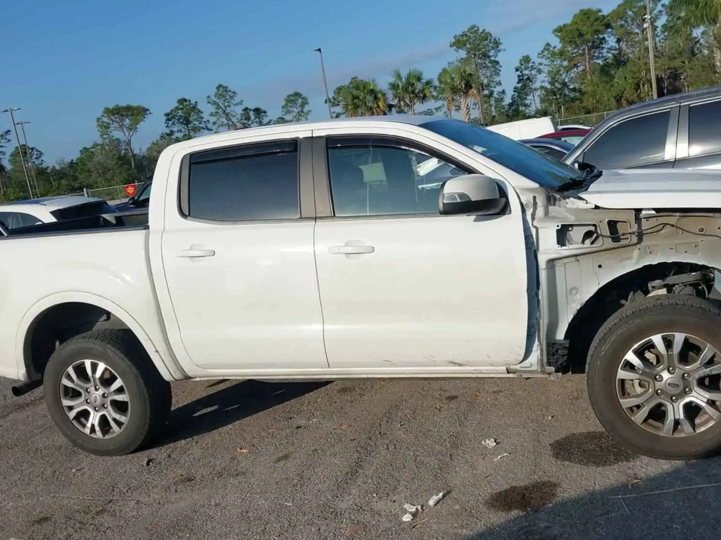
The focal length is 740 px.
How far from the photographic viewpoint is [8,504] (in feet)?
14.8

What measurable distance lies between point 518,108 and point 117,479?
2573 inches

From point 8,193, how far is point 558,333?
162 ft

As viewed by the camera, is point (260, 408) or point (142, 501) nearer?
point (142, 501)

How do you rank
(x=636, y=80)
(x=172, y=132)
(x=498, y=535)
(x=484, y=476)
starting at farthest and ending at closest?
(x=172, y=132), (x=636, y=80), (x=484, y=476), (x=498, y=535)

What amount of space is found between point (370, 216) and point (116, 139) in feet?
209

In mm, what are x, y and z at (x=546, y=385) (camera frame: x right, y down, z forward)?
(1350, 838, 5290)

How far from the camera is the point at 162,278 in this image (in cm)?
468

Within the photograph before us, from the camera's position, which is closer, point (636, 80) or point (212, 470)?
point (212, 470)

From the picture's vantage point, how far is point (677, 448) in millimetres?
3812

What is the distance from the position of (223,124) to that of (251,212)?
63637 mm

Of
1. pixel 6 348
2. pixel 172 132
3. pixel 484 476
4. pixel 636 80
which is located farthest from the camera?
pixel 172 132

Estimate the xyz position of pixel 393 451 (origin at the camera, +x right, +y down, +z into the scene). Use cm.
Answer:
(20, 112, 452)

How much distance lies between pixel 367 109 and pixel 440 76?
205 inches

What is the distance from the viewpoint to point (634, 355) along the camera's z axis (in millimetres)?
3881

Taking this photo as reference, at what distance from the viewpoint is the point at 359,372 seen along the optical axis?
4.54 meters

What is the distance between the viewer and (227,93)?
66.0 meters

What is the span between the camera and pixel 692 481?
11.9 feet

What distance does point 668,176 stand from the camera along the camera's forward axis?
4.27m

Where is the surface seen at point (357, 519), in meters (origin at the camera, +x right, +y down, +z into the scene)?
(-0.02, 1.29, 3.77)

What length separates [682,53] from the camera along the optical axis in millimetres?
56494

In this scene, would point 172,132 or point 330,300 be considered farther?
point 172,132

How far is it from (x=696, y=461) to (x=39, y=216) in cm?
850
